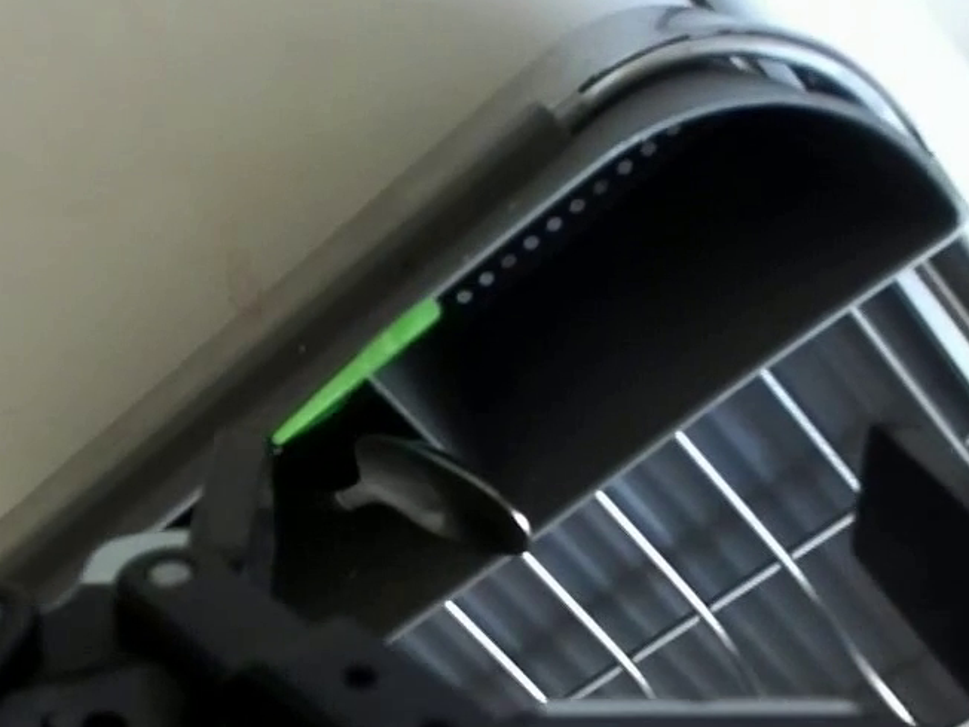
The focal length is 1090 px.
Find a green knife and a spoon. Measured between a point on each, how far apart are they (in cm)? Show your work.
Green knife: pixel (358, 372), depth ≈ 20.2 cm
Spoon: pixel (455, 504), depth ≈ 22.6 cm
Offset across the image ≈ 3.5 cm
Depth offset = 22.6 - 20.2 = 2.4 cm
Total distance = sqrt(offset across the image^2 + depth offset^2) = sqrt(3.5^2 + 2.4^2) = 4.2 cm
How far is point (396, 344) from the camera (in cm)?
20.0
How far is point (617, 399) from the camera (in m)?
0.23
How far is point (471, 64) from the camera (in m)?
0.34
